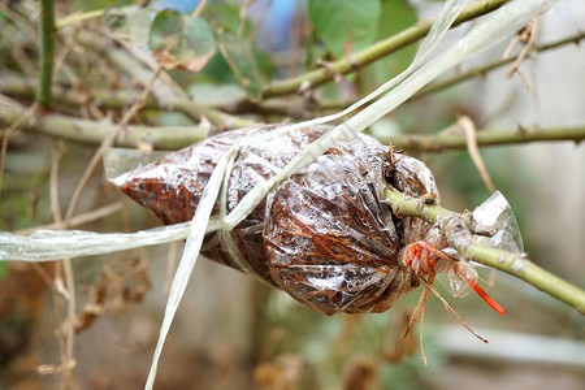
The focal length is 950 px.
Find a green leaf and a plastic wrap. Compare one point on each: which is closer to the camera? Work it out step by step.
Green leaf: at (241, 64), depth ~ 46.1 cm
Plastic wrap: at (300, 215), depth ~ 34.1 cm
Comparison: 34.1 < 46.1
Closer to the camera: plastic wrap
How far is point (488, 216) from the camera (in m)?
0.333
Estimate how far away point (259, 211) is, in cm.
35.7
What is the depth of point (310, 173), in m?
0.346
